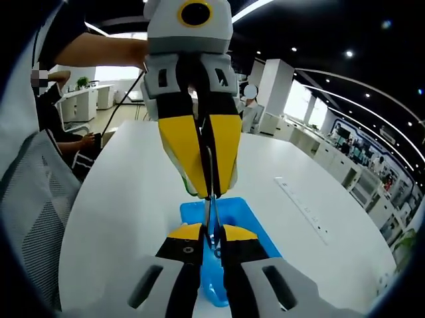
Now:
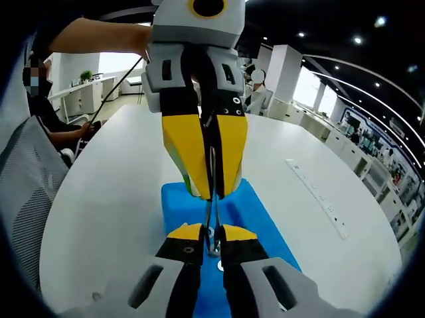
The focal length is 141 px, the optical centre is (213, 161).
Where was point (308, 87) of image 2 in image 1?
[299, 101]
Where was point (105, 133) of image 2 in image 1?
[110, 148]
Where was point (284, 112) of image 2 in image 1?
[275, 126]
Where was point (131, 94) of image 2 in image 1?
[126, 104]
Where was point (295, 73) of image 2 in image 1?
[286, 87]
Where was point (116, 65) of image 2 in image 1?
[112, 74]
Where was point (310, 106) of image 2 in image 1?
[300, 119]
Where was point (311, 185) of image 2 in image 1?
[297, 200]
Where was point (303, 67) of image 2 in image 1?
[294, 81]
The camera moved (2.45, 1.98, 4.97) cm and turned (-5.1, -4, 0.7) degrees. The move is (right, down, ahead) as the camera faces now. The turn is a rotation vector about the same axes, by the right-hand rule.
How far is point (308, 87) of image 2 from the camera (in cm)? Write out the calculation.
Match in image 1: (299, 101)
Lens distortion: too large to triangulate
Estimated depth ~ 379.7 cm
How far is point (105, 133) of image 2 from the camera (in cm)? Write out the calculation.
Match in image 1: (110, 148)
Lens distortion: too large to triangulate
Estimated depth ~ 31.9 cm
